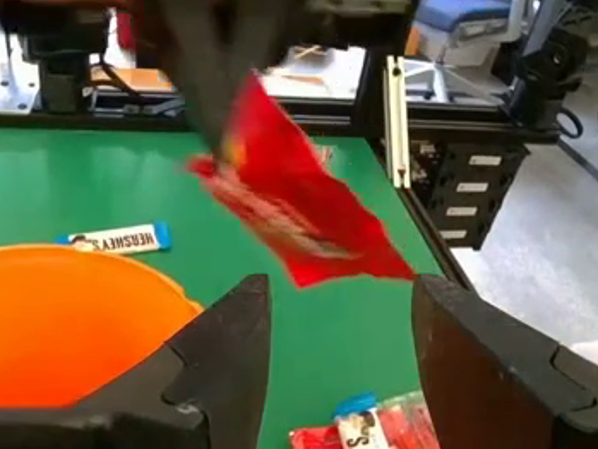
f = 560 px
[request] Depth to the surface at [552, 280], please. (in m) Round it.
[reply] roughly 1.86 metres
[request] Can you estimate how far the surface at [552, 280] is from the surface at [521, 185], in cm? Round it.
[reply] roughly 57 centimetres
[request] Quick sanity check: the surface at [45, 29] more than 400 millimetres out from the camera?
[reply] no
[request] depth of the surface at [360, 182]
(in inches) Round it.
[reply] roughly 24 inches
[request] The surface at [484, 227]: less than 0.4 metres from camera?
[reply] no
